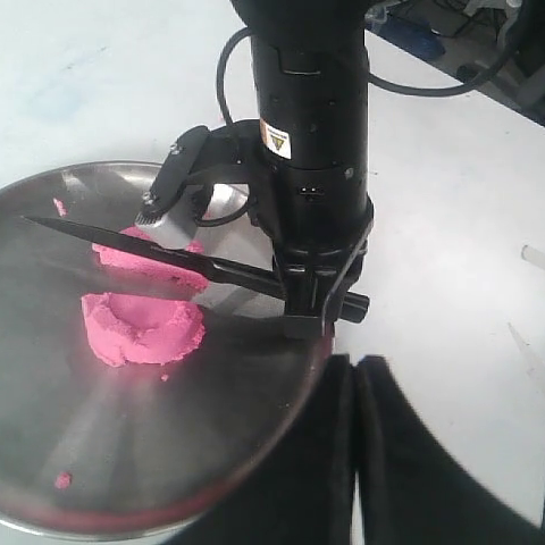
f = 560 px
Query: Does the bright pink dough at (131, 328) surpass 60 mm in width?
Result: no
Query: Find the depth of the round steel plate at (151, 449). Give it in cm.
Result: about 33 cm
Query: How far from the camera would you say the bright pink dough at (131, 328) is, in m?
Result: about 0.34 m
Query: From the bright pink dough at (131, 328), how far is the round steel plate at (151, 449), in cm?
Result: about 7 cm
